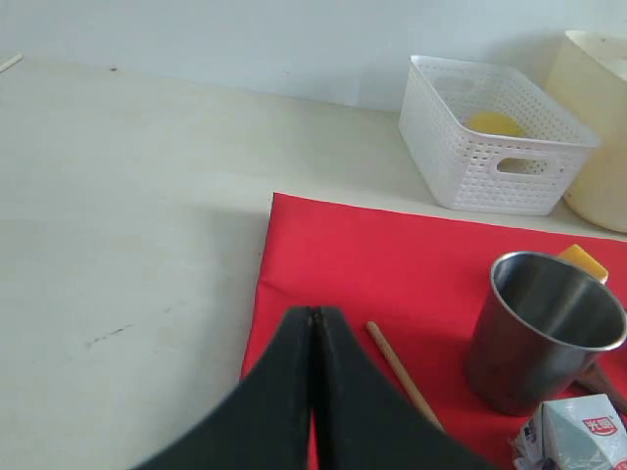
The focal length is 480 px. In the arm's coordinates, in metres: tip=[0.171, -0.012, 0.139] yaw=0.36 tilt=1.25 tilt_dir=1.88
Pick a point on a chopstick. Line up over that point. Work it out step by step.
Chopstick: pixel (377, 337)
Where the gripper would land: below the picture
Error right in the picture ≈ 0.070 m
Error up in the picture ≈ 0.131 m
Picture right, in the arm's axes = (cos(yaw), sin(yaw)) = (cos(0.36), sin(0.36)) = (0.936, 0.352)
Picture up, in the arm's axes = (-sin(yaw), cos(yaw)) = (-0.352, 0.936)
Move = error right × picture right + error up × picture up = 0.070 × (0.936, 0.352) + 0.131 × (-0.352, 0.936) = (0.019, 0.147) m
Goal = tip + move = (0.171, -0.012) + (0.019, 0.147) = (0.190, 0.135) m
Length of the move = √(0.019² + 0.147²) = 0.148 m
Lined up before the move (within 0.02 m)? 0.148 ≥ 0.02, so no
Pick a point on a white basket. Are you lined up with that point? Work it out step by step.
White basket: pixel (458, 159)
Where the gripper would land: below the picture
Error right in the picture ≈ 0.158 m
Error up in the picture ≈ 0.315 m
Picture right, in the arm's axes = (cos(yaw), sin(yaw)) = (cos(0.36), sin(0.36)) = (0.936, 0.352)
Picture up, in the arm's axes = (-sin(yaw), cos(yaw)) = (-0.352, 0.936)
Move = error right × picture right + error up × picture up = 0.158 × (0.936, 0.352) + 0.315 × (-0.352, 0.936) = (0.037, 0.350) m
Goal = tip + move = (0.171, -0.012) + (0.037, 0.350) = (0.208, 0.338) m
Length of the move = √(0.037² + 0.350²) = 0.352 m
Lined up (within 0.02 m)? 0.352 ≥ 0.02, so no
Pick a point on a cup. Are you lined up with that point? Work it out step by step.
Cup: pixel (550, 317)
Where the gripper would land: below the picture
Error right in the picture ≈ 0.175 m
Error up in the picture ≈ 0.131 m
Picture right, in the arm's axes = (cos(yaw), sin(yaw)) = (cos(0.36), sin(0.36)) = (0.936, 0.352)
Picture up, in the arm's axes = (-sin(yaw), cos(yaw)) = (-0.352, 0.936)
Move = error right × picture right + error up × picture up = 0.175 × (0.936, 0.352) + 0.131 × (-0.352, 0.936) = (0.118, 0.184) m
Goal = tip + move = (0.171, -0.012) + (0.118, 0.184) = (0.289, 0.172) m
Length of the move = √(0.118² + 0.184²) = 0.219 m
Lined up (within 0.02 m)? 0.219 ≥ 0.02, so no
